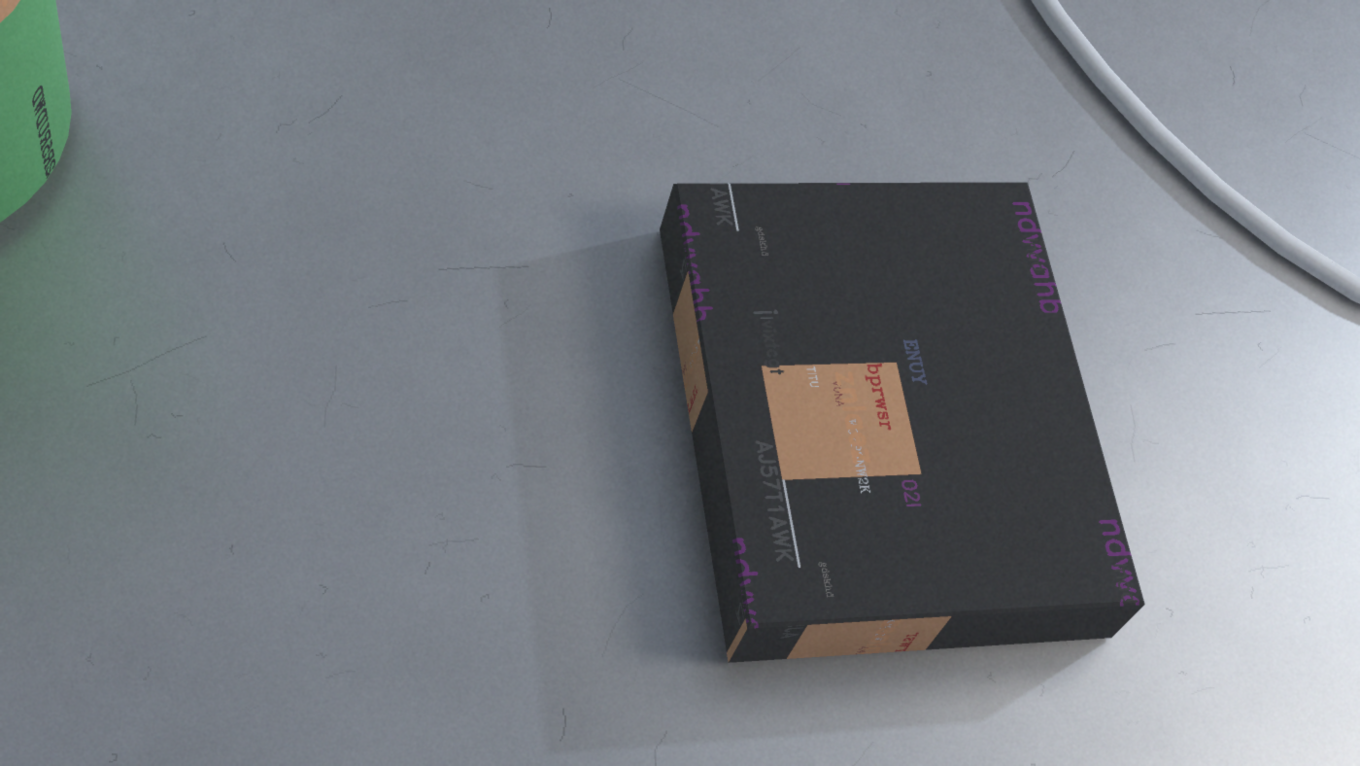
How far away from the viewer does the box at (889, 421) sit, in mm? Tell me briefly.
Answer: 437 millimeters, roughly.
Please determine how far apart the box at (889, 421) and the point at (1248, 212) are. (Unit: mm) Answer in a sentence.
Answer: They're about 143 millimeters apart.
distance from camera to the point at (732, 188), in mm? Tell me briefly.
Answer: Close to 463 millimeters.
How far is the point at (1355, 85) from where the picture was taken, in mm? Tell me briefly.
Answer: Depth: 553 millimeters.
